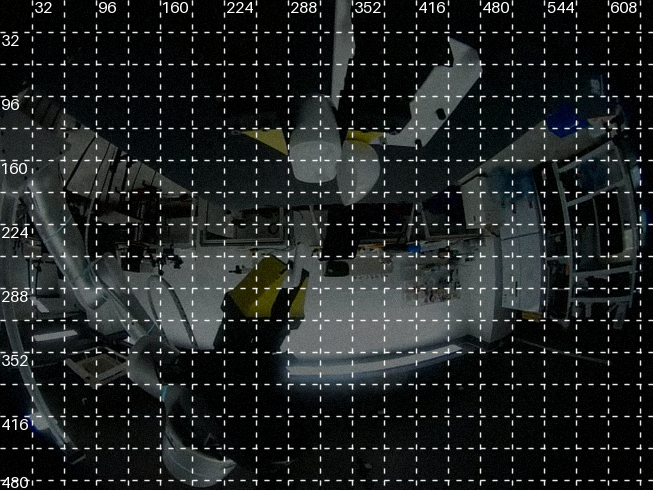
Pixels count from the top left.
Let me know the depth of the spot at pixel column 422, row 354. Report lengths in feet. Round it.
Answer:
Approx. 8 feet.
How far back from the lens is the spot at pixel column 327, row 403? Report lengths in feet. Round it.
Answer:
Approx. 8 feet.
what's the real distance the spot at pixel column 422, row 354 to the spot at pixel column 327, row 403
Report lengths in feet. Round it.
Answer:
Approx. 5 feet.
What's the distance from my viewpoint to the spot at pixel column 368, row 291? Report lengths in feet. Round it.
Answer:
Approx. 10 feet.
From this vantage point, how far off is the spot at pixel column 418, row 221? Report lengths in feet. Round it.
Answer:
Approx. 9 feet.
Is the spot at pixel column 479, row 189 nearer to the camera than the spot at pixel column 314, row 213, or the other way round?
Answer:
The spot at pixel column 479, row 189.
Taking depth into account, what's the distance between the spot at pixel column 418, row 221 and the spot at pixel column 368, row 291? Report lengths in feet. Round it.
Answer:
Approx. 4 feet.
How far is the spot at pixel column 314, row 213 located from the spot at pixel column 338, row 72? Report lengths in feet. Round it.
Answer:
Approx. 10 feet.
